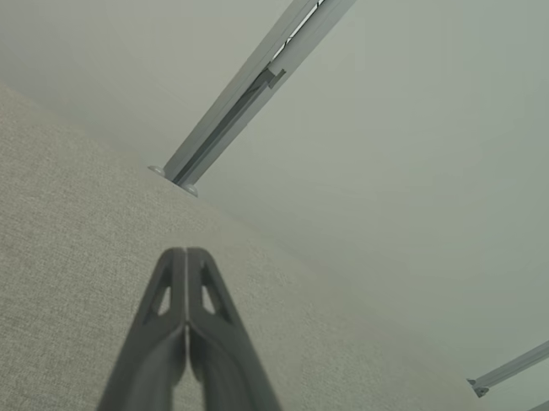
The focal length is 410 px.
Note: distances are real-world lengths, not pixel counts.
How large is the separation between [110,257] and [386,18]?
609mm

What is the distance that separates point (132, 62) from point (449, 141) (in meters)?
0.586

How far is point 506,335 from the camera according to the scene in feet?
3.787

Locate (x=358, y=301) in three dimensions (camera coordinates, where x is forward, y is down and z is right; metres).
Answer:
(0.622, 0.138, 0.119)

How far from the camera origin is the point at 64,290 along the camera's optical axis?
233 millimetres

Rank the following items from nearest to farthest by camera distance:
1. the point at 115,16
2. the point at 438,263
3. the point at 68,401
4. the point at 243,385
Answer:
the point at 243,385, the point at 68,401, the point at 115,16, the point at 438,263

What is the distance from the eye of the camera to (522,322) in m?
1.135

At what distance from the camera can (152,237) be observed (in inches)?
13.44

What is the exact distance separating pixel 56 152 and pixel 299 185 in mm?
552

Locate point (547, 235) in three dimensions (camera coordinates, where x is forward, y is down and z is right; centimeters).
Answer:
(98.9, 6.6, 57.7)

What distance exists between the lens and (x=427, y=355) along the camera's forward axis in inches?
25.72

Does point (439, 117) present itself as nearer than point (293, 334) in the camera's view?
No

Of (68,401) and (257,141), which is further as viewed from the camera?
(257,141)

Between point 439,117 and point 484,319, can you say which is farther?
point 484,319

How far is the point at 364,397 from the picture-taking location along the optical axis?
1.348ft

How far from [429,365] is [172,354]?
0.636m

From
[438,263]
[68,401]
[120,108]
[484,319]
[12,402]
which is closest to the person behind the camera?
[12,402]

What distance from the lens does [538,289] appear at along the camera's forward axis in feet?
3.535

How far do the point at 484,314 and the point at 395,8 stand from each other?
30.53 inches

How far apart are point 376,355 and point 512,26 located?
0.573 m

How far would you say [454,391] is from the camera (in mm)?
613

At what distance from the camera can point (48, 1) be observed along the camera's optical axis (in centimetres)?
57.7

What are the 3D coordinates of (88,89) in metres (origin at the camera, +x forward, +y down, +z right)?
(0.656, -0.197, -0.307)
